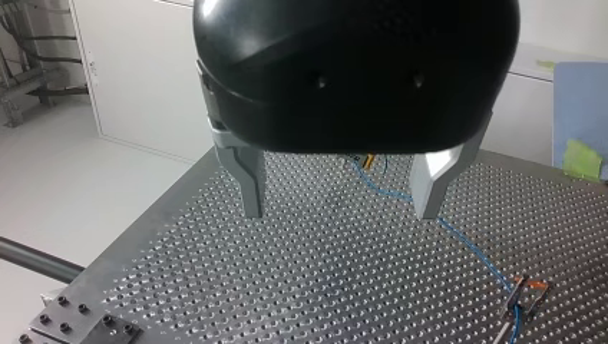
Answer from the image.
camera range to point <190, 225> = 69 cm
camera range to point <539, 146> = 139 cm
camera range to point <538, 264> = 70 cm
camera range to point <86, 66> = 183 cm
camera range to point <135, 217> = 168 cm
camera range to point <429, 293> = 63 cm
